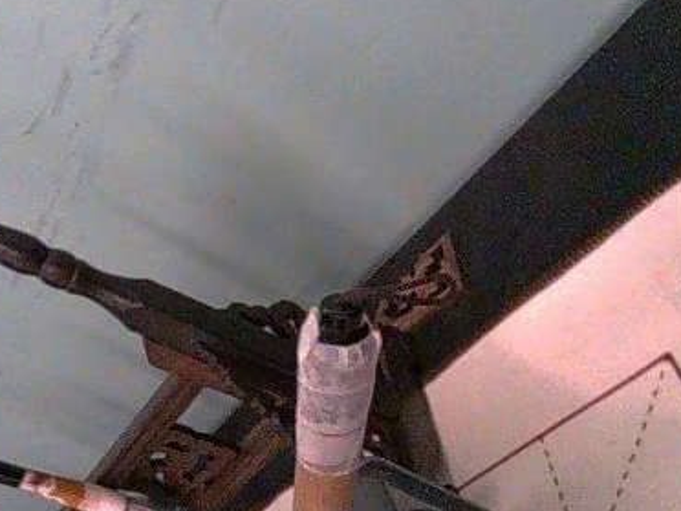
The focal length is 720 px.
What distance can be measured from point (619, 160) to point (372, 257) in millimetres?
146

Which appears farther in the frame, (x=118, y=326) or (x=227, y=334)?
(x=118, y=326)

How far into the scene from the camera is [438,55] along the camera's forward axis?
32.0 centimetres

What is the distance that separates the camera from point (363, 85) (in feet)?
1.06

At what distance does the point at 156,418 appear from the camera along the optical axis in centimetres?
27.2

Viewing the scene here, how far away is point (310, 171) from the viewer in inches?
13.83

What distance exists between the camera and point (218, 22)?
11.73 inches

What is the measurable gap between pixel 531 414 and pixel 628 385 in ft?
0.12

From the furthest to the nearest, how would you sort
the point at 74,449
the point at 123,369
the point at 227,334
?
the point at 74,449 → the point at 123,369 → the point at 227,334

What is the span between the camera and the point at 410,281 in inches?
13.82

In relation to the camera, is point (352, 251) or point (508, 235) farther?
point (352, 251)

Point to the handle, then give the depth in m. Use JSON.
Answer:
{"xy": [315, 491], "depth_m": 0.148}

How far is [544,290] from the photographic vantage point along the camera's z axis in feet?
0.92

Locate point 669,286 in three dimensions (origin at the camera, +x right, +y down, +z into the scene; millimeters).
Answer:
(102, 10, 237)

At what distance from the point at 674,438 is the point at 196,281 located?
9.89 inches

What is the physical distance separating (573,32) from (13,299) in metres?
0.31

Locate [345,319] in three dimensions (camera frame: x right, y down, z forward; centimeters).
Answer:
(0.1, 1.3, 14.3)

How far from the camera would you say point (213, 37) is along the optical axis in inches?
11.88
